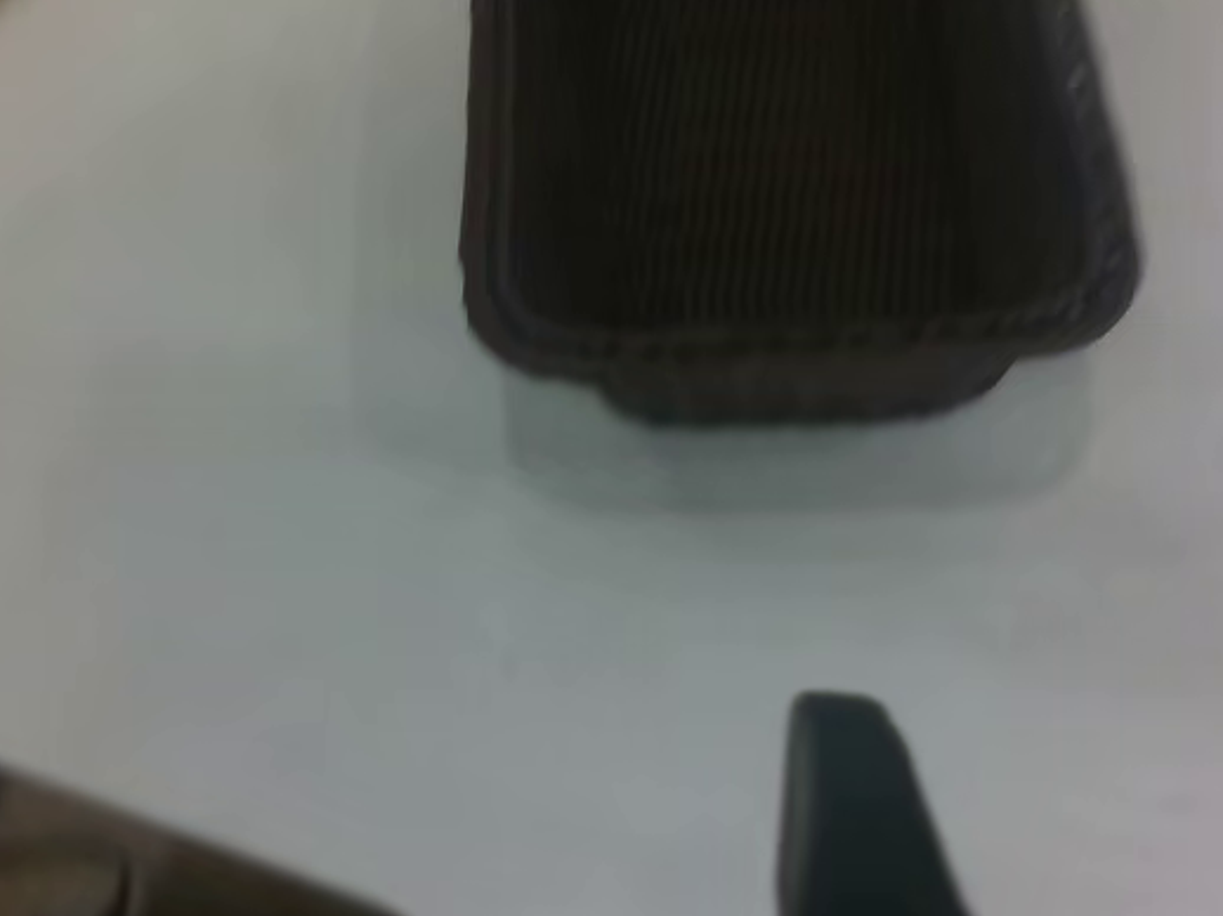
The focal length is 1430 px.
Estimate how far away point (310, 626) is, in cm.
48.5
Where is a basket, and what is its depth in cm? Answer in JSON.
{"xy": [794, 168], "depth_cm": 54.7}
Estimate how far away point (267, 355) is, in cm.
54.0
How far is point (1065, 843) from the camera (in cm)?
42.3
